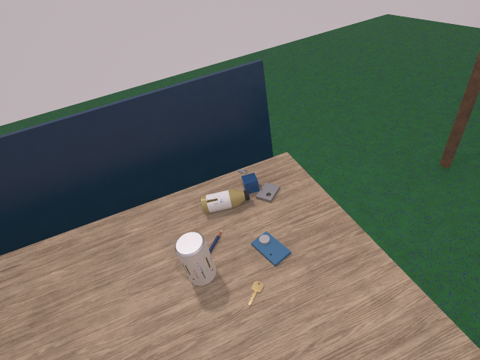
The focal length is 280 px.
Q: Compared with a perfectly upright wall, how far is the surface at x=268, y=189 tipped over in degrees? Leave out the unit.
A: 89
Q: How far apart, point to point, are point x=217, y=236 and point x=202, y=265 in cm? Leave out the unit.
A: 14.4
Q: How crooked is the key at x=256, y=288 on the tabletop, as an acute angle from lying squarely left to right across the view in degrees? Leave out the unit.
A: 63
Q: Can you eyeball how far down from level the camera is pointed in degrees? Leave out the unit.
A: 39
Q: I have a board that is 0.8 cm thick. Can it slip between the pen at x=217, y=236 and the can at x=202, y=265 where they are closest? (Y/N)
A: Y.
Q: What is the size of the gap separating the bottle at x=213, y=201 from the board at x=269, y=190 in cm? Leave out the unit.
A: 1.9
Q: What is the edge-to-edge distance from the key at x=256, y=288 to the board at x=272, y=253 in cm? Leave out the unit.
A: 5.1
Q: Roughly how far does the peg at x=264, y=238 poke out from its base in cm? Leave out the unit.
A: 0.7
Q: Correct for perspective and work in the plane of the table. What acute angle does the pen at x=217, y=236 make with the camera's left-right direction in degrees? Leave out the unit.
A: 66
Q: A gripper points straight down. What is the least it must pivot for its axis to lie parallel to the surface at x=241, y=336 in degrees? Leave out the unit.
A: 90
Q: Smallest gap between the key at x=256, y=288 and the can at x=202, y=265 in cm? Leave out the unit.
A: 9.2
